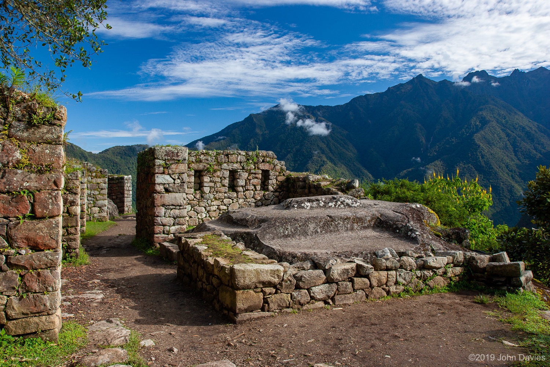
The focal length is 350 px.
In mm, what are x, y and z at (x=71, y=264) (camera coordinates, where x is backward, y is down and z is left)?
(-7836, 1820, 4606)

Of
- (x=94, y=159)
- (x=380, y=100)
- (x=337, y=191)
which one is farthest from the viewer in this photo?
(x=380, y=100)

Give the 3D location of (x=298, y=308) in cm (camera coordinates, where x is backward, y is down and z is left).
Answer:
(-480, 172, -32)

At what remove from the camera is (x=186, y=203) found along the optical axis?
1002 cm

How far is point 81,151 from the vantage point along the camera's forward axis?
3816 cm

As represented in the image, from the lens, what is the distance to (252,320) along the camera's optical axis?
4492mm

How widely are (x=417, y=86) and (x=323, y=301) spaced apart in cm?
7986

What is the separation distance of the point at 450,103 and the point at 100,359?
73382 mm

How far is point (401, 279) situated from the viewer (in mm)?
5590

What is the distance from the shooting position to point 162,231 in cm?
960

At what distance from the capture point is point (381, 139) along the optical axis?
62.6m

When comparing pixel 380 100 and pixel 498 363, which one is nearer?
pixel 498 363

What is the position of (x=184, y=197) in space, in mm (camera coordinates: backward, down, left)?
(-9891, 392, 2580)

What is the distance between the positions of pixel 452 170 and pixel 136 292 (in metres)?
45.4

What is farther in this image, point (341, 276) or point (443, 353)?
point (341, 276)

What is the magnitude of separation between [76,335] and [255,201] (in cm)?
854

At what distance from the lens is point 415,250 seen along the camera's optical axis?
6.52 meters

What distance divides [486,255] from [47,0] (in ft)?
33.0

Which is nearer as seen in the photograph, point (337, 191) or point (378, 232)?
point (378, 232)

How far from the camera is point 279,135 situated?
186 ft

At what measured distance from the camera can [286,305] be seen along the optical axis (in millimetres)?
4742

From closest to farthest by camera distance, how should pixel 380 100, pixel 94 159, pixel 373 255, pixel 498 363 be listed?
1. pixel 498 363
2. pixel 373 255
3. pixel 94 159
4. pixel 380 100

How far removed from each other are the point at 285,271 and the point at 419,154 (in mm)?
55148
